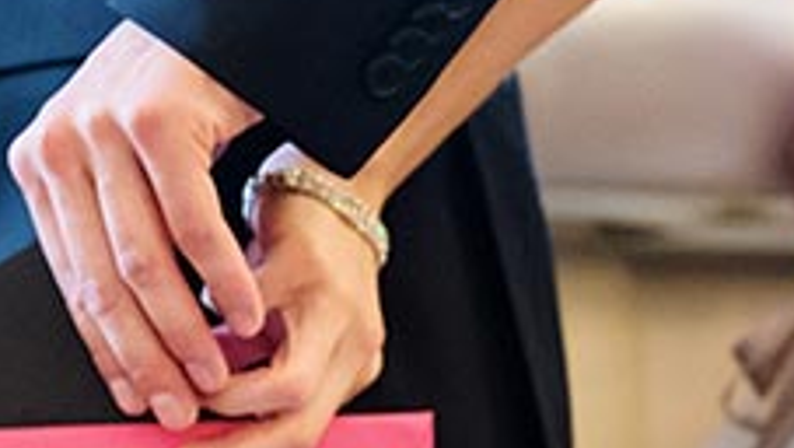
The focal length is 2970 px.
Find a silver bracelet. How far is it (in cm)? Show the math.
Position in the image: (320, 197)
Edge pixels: (253, 173), (386, 229)
Apparent size = sqrt((386 - 253)**2 + (229 - 173)**2) = 144 px
Actual size ~ 5.4 cm
Distance = focal length * actual size / apparent size = 2970 * 5.4 / 144 = 111.4 cm
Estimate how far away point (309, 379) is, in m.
1.082
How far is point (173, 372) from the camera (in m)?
1.073
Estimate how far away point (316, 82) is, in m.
1.069
